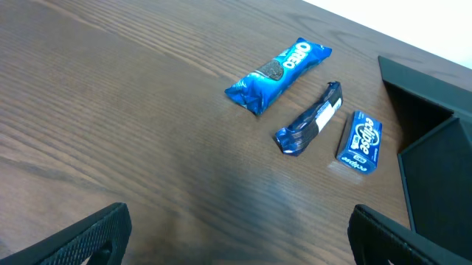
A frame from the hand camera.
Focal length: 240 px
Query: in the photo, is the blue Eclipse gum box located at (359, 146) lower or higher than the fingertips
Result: The blue Eclipse gum box located at (359, 146) is higher in the photo.
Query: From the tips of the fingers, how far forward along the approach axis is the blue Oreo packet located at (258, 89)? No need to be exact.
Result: Close to 18 cm.
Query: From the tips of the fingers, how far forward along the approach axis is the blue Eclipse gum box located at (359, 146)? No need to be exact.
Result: Close to 16 cm.
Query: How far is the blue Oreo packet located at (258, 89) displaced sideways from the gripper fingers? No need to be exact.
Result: For the blue Oreo packet located at (258, 89): 2 cm right.
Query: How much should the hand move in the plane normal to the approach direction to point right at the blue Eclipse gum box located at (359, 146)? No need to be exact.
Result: The in-plane displacement from the gripper axis to the blue Eclipse gum box located at (359, 146) amounts to 14 cm right and 6 cm down.
